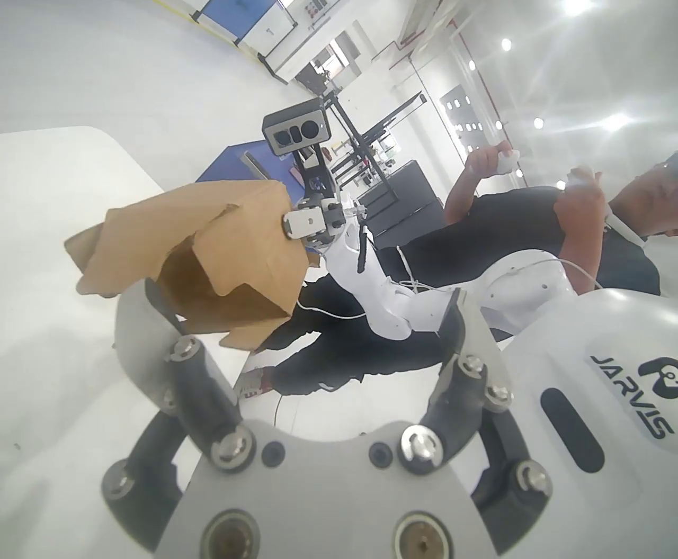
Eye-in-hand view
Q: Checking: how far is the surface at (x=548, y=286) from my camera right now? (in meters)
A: 0.34
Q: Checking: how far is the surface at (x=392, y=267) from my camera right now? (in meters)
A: 0.78
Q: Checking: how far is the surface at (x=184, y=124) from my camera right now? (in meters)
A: 2.03
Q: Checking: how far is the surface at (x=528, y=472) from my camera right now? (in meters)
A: 0.06
